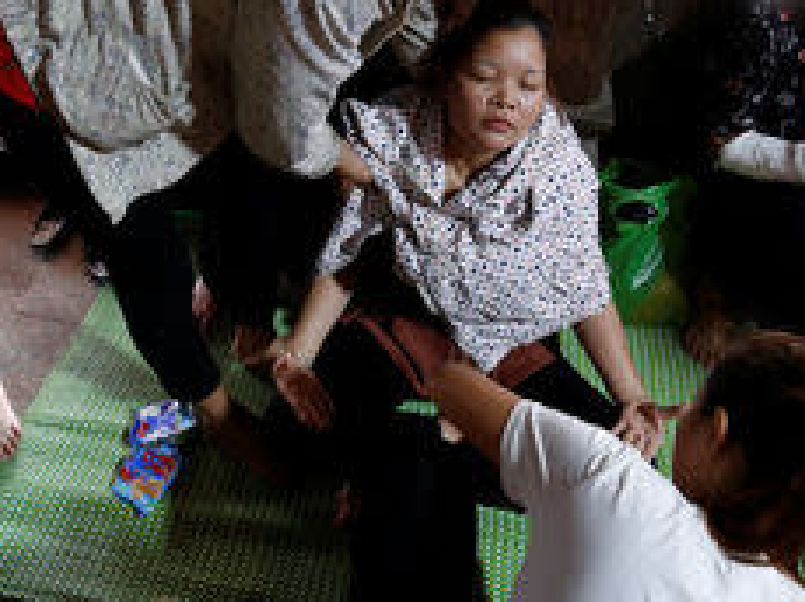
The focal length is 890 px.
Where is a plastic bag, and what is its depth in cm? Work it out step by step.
Location: (645, 239)
Endpoints: (638, 162), (652, 323)
Size in pixels = sqrt((652 - 638)^2 + (323 - 162)^2) = 162 px
Physical size ≈ 26.5 cm
Depth = focal length * physical size / size in pixels = 890 * 26.5 / 162 = 145.6 cm
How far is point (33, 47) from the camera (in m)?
0.917
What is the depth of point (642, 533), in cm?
74.3
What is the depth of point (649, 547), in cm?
73.8
